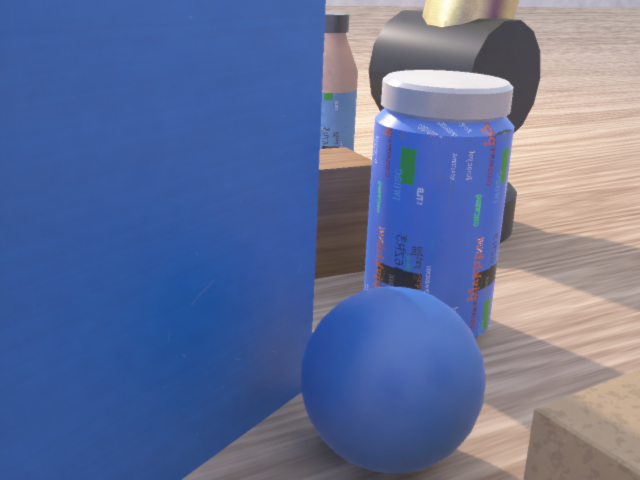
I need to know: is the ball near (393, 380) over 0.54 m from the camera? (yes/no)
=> No
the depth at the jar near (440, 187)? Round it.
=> Approx. 0.35 m
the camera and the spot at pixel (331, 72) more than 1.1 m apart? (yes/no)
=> No
